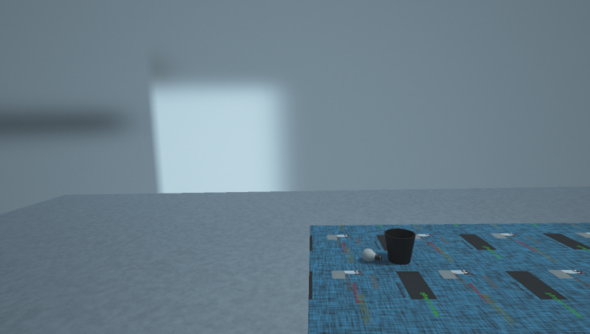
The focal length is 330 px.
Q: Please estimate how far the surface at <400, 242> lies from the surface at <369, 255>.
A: About 0.096m
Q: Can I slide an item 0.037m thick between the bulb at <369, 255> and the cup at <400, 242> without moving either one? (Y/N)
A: N
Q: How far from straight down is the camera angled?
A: About 82 deg
